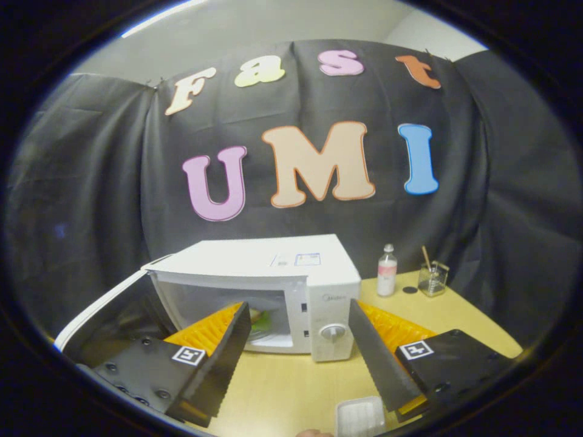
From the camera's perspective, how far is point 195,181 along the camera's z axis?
2.376 ft

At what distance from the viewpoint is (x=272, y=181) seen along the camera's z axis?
673 mm

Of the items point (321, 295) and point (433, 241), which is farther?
point (433, 241)

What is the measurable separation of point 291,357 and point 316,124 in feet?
2.630

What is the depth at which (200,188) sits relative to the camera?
2.377 ft

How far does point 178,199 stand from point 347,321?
0.815 meters

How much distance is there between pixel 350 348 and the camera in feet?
0.916

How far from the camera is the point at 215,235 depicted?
739 mm

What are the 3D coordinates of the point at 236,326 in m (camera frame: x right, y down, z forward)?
(-0.038, 0.084, 0.110)

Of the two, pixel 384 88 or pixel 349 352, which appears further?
pixel 384 88

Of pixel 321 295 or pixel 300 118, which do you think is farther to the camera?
pixel 300 118

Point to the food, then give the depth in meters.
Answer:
(260, 319), 0.419 meters

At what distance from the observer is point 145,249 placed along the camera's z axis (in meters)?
0.783

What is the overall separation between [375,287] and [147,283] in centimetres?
68.3

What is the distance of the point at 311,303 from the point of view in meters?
0.263

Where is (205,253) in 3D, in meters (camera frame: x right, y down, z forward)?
(-0.215, 0.097, 0.444)

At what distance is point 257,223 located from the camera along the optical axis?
0.703 meters

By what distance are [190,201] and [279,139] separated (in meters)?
0.456
